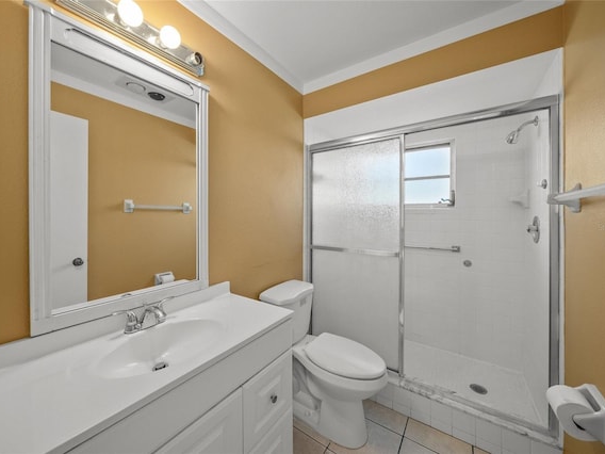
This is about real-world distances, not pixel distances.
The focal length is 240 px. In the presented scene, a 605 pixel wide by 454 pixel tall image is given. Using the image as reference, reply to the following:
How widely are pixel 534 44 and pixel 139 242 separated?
7.01 feet

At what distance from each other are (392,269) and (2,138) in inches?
78.9

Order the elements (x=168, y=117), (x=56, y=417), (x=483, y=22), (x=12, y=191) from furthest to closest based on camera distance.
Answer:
(x=483, y=22), (x=168, y=117), (x=12, y=191), (x=56, y=417)

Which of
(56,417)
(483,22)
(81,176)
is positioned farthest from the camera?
(483,22)

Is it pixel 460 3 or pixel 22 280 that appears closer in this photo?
pixel 22 280

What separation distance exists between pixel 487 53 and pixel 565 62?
1.10ft

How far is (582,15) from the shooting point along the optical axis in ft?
3.31

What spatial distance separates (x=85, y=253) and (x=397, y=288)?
1795 millimetres

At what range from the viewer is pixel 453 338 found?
7.38 ft

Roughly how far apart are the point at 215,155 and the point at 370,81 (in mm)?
1211

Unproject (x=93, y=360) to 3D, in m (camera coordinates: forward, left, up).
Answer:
(0.74, 0.66, -0.42)

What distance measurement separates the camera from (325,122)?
208 centimetres

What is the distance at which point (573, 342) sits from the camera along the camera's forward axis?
1104mm

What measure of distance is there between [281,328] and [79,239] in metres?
0.86

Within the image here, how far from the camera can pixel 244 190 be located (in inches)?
59.6

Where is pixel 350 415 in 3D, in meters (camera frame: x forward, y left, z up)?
(1.39, -0.27, -1.07)

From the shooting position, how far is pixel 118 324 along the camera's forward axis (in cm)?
94

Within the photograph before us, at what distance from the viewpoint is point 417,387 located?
5.38 feet

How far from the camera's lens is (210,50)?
4.29 ft

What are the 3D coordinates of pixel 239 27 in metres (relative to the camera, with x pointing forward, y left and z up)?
(1.43, 0.38, 1.17)

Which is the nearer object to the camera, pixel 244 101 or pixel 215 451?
pixel 215 451

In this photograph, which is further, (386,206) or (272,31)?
(386,206)

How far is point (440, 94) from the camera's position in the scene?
1.60 m
